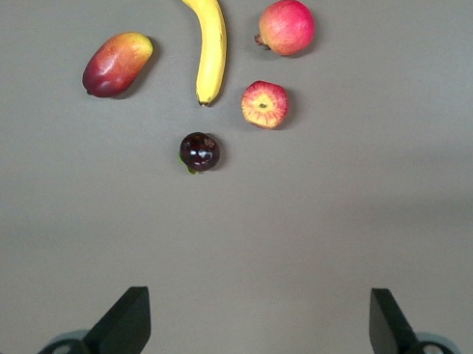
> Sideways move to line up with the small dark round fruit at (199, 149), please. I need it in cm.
left 11.5
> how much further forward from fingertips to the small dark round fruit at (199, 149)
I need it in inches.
15.6
